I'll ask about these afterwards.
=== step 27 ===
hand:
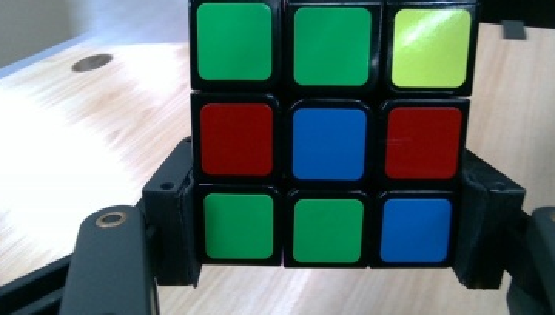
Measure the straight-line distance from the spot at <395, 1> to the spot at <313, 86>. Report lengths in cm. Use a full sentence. The distance separating the spot at <395, 1> and the spot at <313, 86> is roughly 2.4 cm.
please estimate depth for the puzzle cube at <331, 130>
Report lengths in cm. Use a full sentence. Measured from the camera, the puzzle cube at <331, 130> is 7.4 cm away.
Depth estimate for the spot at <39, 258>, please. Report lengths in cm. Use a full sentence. From the lens, the spot at <39, 258> is about 20.1 cm away.
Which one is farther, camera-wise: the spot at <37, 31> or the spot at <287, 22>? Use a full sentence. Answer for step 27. Of the spot at <37, 31> and the spot at <287, 22>, the one sitting further away is the spot at <37, 31>.
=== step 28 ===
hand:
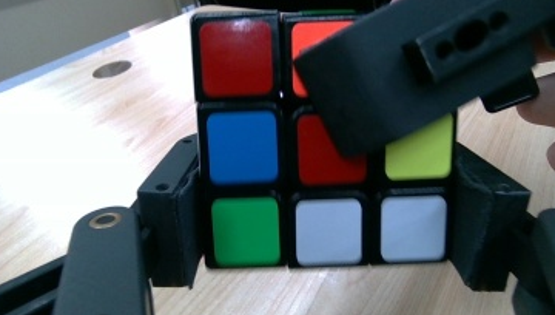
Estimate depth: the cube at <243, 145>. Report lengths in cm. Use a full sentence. Measured from the camera, the cube at <243, 145> is 7.3 cm away.
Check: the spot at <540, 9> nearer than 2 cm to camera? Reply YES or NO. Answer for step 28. NO
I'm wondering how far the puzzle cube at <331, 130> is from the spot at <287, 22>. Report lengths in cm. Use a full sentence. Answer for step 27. The distance separating the spot at <287, 22> and the puzzle cube at <331, 130> is roughly 2.5 cm.
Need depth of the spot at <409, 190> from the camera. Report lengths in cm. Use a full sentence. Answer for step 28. The distance from the camera to the spot at <409, 190> is 7.4 cm.
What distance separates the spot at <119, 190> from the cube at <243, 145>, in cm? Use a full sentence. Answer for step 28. The distance separating the spot at <119, 190> and the cube at <243, 145> is roughly 20.7 cm.
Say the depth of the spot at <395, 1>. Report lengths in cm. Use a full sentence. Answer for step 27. The spot at <395, 1> has a depth from the camera of 6.8 cm.
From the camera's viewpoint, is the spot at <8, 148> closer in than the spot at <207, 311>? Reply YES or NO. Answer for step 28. NO
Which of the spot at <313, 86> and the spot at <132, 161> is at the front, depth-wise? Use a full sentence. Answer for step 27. Between the spot at <313, 86> and the spot at <132, 161>, the one closer to the camera is the spot at <313, 86>.
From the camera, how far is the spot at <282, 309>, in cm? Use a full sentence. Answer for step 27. The spot at <282, 309> appears at a camera distance of 16.2 cm.
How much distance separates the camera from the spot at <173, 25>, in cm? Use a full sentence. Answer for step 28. The depth of the spot at <173, 25> is 53.6 cm.
